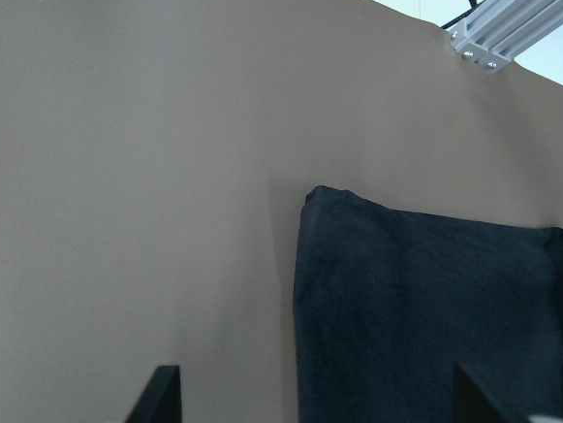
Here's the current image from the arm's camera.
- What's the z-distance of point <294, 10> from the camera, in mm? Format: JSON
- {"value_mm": 399}
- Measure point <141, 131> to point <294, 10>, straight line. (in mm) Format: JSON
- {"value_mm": 184}
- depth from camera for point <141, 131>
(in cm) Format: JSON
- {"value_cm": 31.6}
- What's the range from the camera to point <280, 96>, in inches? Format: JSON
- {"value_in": 14.7}
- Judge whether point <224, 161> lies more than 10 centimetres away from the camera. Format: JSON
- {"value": true}
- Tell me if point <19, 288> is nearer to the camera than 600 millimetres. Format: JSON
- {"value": true}
